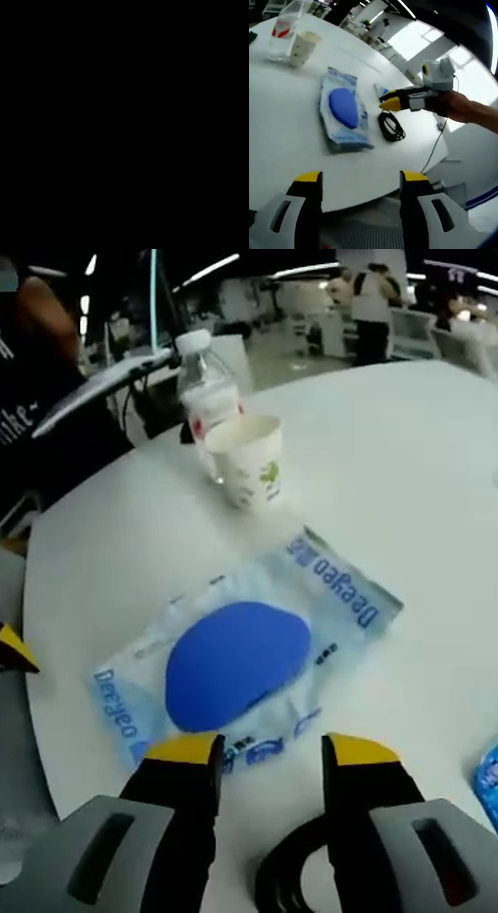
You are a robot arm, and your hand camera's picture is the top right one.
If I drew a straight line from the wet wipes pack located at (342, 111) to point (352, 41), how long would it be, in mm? roughly 701 mm
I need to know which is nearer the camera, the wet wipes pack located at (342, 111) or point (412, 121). the wet wipes pack located at (342, 111)
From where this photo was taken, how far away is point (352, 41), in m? roughly 0.623 m
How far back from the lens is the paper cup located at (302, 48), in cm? roughly 15.0 cm
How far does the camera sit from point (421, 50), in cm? roughly 270.3 cm
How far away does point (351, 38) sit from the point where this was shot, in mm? roughly 669 mm
